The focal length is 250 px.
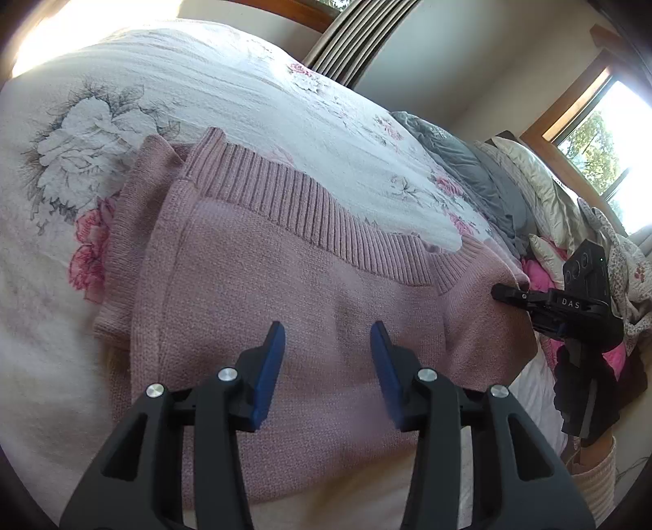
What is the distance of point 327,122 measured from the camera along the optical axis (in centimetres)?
44.7

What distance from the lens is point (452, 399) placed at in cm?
6.2

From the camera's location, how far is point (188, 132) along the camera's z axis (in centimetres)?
20.2

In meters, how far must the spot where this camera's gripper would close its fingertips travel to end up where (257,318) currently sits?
0.050

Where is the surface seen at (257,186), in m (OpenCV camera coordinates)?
(-0.057, -0.067, 0.191)

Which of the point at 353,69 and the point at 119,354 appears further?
the point at 353,69

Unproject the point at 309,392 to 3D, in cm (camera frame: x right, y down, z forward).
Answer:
(-1.1, 7.8, 14.5)

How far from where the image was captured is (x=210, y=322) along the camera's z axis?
132 millimetres

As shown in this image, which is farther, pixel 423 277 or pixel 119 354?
pixel 423 277

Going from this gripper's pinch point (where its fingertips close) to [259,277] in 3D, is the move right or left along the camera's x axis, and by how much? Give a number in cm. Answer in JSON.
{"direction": "left", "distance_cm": 4.6}

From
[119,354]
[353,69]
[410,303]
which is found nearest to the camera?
[119,354]

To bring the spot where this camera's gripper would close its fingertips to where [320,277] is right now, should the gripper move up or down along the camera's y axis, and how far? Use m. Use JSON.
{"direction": "up", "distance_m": 0.028}

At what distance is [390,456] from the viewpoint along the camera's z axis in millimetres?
158

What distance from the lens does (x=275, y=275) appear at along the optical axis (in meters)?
0.175

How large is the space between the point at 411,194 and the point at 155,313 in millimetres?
479

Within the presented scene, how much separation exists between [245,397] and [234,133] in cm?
27.5

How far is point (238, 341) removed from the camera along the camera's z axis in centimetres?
13.9

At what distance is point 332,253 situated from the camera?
0.724ft

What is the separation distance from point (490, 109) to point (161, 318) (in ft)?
7.615

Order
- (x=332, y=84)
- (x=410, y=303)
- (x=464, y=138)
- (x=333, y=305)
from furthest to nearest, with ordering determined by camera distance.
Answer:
1. (x=464, y=138)
2. (x=332, y=84)
3. (x=410, y=303)
4. (x=333, y=305)

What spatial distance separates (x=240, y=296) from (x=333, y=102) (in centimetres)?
76.0

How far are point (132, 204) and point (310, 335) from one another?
0.153 m

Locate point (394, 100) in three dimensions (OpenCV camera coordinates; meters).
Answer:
(0.494, -1.241, 1.499)

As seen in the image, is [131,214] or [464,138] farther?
[464,138]

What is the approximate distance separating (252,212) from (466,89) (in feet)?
7.422

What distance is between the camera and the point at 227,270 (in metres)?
0.153

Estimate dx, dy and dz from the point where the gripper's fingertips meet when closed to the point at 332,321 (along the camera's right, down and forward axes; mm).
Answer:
(4, 4, 57)
